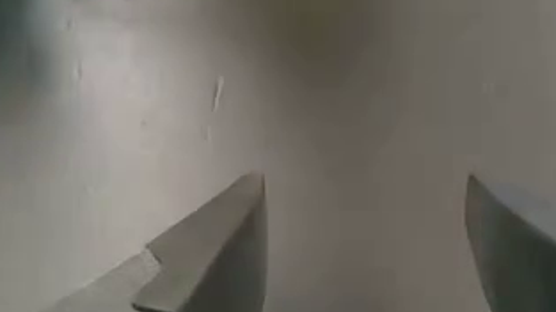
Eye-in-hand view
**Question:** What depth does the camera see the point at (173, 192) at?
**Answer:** approx. 23.3 cm

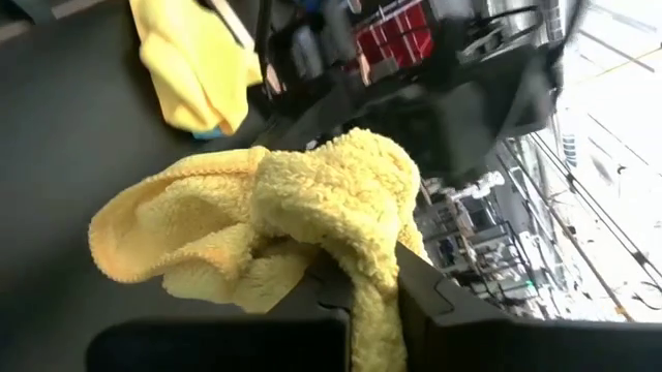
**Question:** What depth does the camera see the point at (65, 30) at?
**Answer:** approx. 32.6 cm

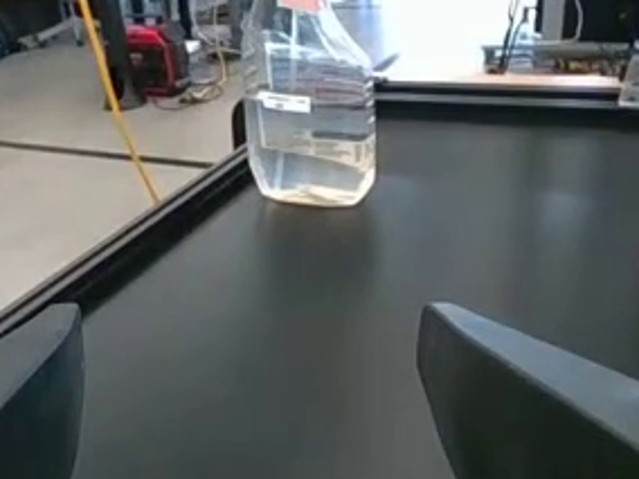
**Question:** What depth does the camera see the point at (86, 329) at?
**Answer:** approx. 44.6 cm

